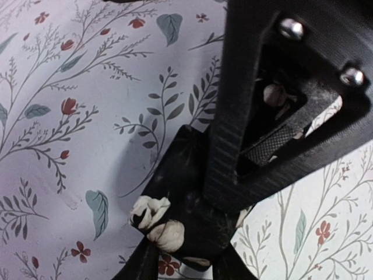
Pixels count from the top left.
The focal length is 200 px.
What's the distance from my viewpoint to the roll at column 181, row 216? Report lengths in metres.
About 0.076 m.
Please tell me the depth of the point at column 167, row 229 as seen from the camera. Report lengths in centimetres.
About 7.4 cm from the camera.
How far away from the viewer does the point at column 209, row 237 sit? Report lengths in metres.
The camera is 0.075 m from the point at column 209, row 237.
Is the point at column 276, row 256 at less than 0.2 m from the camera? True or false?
True.
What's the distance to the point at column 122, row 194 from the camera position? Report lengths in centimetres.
10.0 cm, roughly.
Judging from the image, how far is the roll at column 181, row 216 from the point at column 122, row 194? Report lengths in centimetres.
4.0 cm
